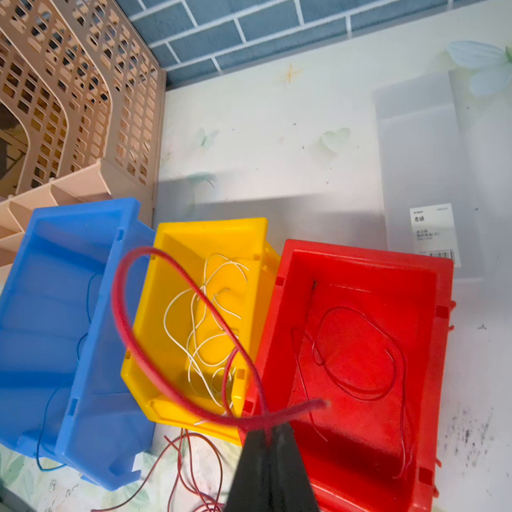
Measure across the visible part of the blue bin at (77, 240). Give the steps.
Physical size ~ 25.0 cm
Edges: (42, 456), (138, 212)
Size in the image = sqrt((138 - 42)**2 + (456 - 212)**2) = 262 px
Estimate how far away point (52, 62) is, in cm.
39.5
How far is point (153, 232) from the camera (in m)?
0.300
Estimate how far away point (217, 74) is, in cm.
50.2
